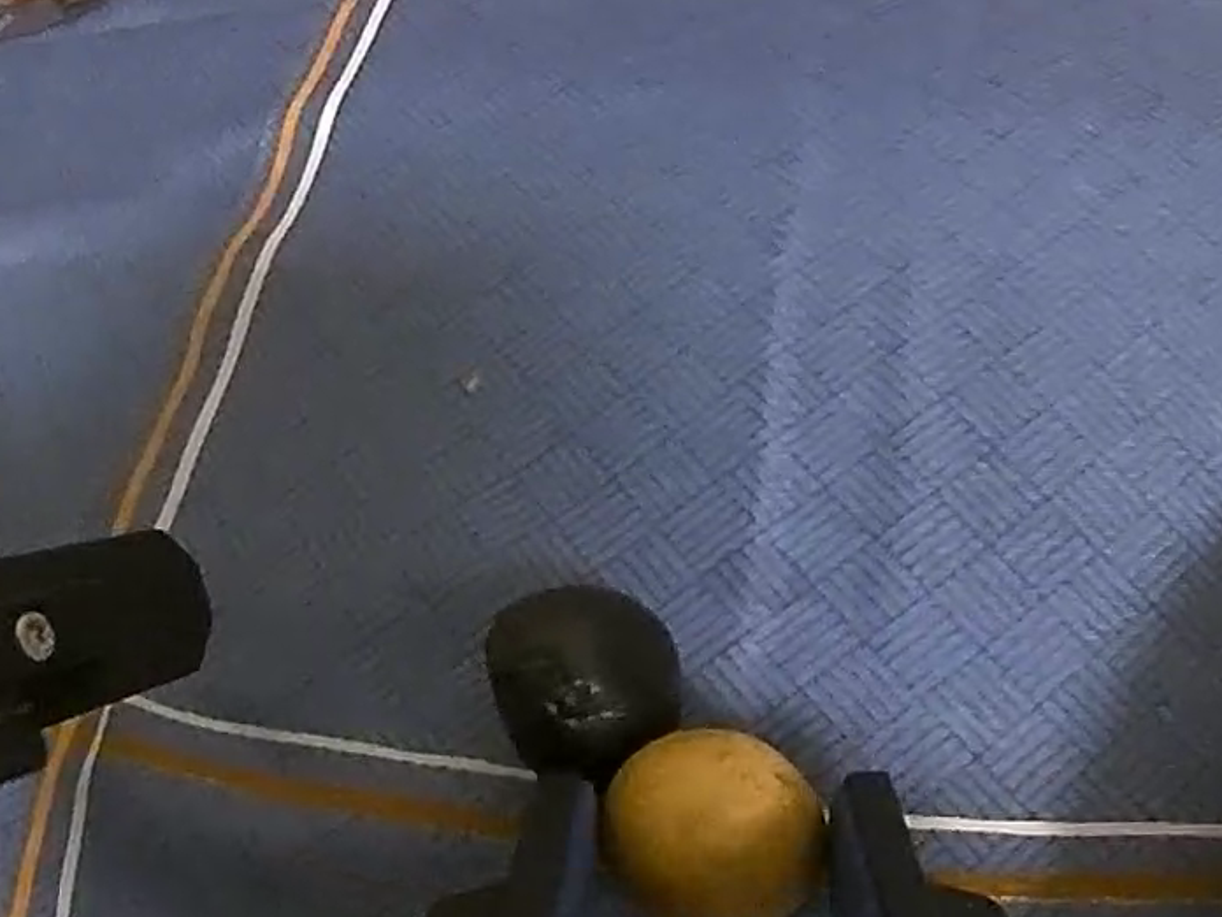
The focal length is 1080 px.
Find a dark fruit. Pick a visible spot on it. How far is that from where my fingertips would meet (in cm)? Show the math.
Where the fingertips would meet: pixel (709, 826), depth ≈ 12.9 cm
Dark fruit: pixel (583, 666), depth ≈ 13.1 cm
Forward = object depth - fingertip depth = 13.1 - 12.9 = 0.2 cm
Right of the fingertips ≈ -1.5 cm
Down from the fingertips ≈ -2.0 cm
Distance = sqrt(forward^2 + right^2 + down^2) = sqrt(0.2^2 + (-1.5)^2 + (-2.0)^2) = 2.5 cm
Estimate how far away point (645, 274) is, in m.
0.18
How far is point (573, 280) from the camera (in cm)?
17.9
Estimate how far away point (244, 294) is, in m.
0.19
